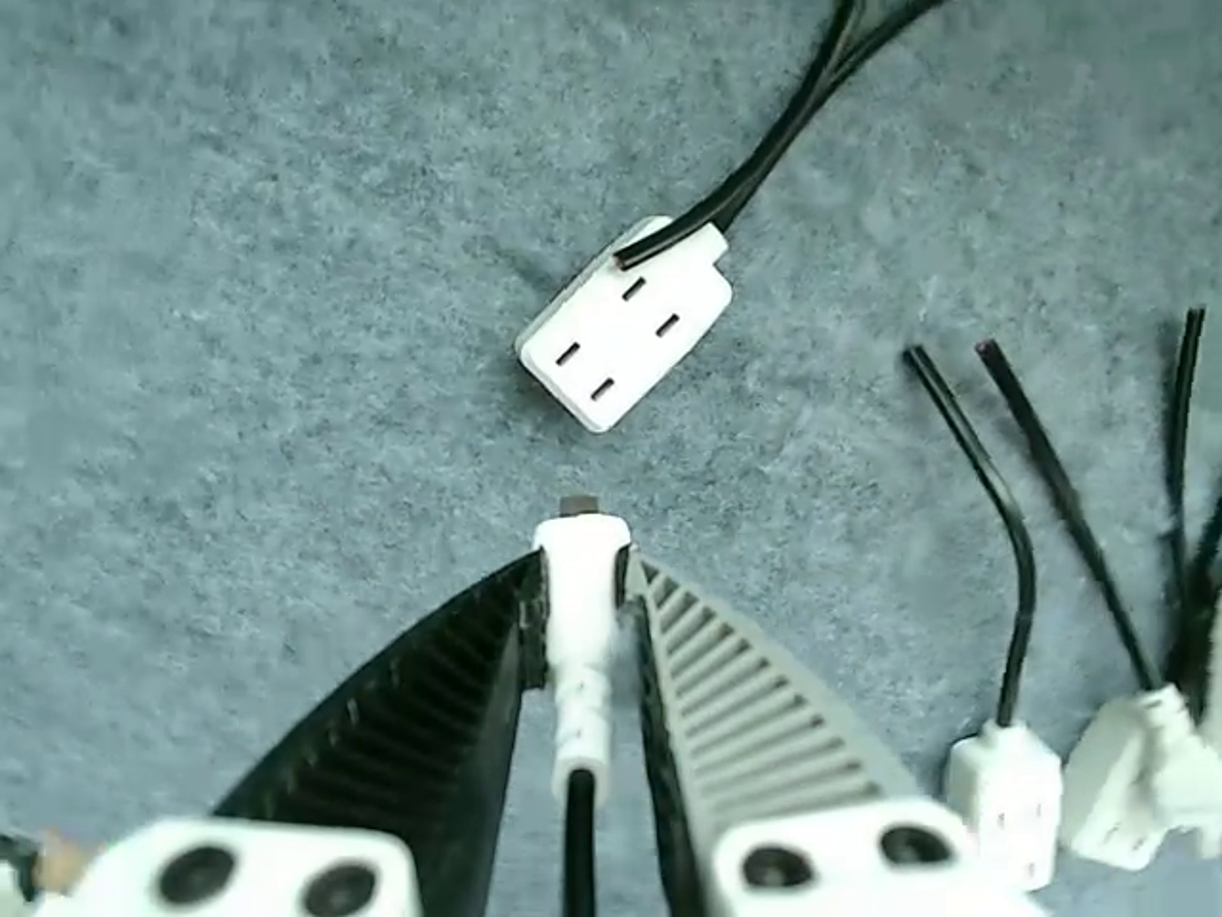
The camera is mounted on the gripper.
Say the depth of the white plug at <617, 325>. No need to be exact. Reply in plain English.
It's 0.21 m away.
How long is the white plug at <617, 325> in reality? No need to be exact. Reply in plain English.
My estimate is 0.06 m.
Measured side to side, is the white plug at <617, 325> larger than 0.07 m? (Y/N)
N.
